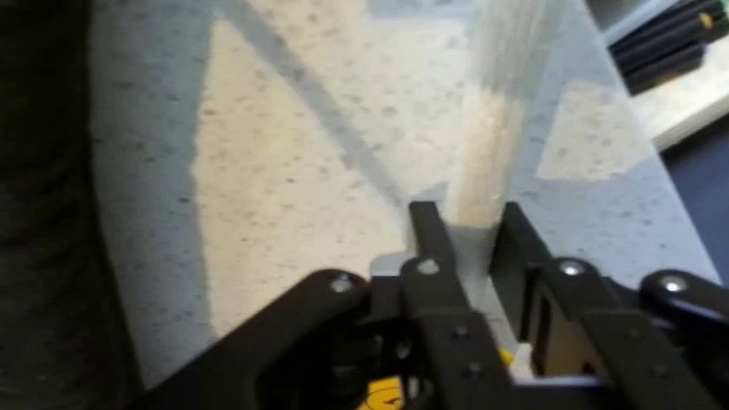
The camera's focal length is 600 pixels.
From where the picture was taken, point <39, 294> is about 0.134 m away.
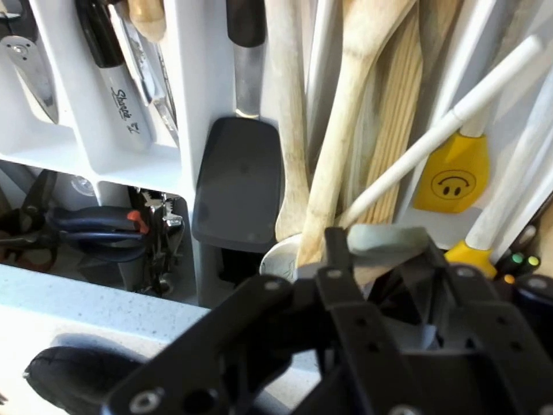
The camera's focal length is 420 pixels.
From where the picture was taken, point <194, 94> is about 0.330 m away.
